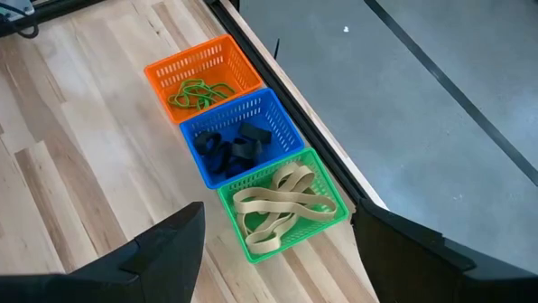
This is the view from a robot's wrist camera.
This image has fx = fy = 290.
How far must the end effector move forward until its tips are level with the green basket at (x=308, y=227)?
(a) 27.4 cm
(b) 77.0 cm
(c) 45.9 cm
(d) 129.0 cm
a

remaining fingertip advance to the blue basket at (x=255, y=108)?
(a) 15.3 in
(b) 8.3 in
a

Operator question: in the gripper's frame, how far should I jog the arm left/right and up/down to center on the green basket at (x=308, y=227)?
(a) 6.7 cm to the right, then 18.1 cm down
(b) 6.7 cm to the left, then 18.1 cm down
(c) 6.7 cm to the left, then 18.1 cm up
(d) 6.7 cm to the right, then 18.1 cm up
a

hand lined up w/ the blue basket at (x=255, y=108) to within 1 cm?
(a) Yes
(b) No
b

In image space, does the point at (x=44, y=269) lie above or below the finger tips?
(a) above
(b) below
b

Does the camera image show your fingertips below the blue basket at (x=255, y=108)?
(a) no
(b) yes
b

